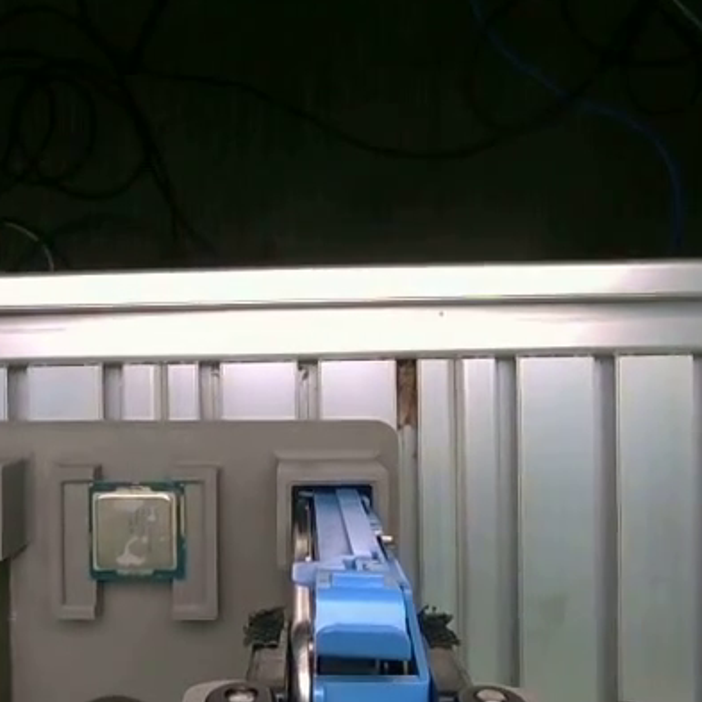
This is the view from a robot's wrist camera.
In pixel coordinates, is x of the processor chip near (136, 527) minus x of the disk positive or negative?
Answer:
Negative
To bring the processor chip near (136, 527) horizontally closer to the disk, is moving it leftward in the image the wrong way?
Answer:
Yes
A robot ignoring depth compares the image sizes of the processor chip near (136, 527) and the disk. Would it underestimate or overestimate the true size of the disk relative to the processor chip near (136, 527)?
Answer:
Overestimate
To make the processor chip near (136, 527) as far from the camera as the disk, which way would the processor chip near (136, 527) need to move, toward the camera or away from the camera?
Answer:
Toward the camera
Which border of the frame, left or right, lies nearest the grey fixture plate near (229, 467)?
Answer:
Left
